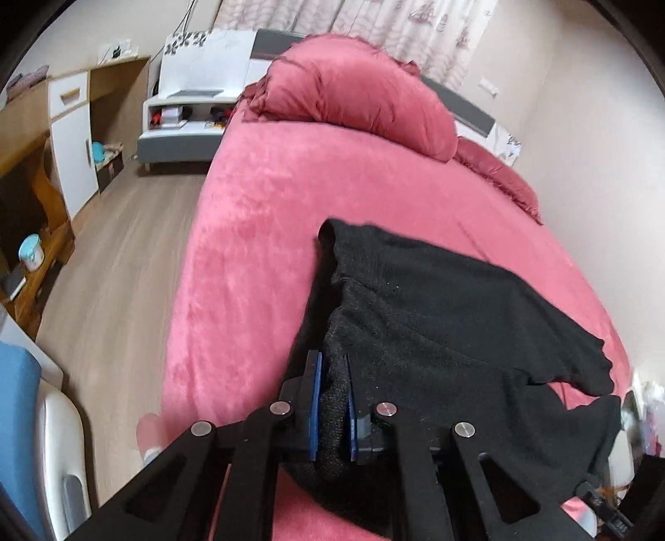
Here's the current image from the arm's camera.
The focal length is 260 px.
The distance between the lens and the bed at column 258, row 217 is 33.9cm.
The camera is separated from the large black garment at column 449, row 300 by 29.3cm.
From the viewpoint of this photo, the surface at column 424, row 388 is 20.7cm away.
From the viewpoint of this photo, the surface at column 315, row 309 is 24.5cm away.
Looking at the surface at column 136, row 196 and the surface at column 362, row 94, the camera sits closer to the surface at column 362, row 94.
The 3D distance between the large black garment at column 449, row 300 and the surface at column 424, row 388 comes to 13.0cm.
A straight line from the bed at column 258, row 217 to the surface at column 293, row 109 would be 57.1cm long.
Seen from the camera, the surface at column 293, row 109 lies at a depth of 66.4cm.
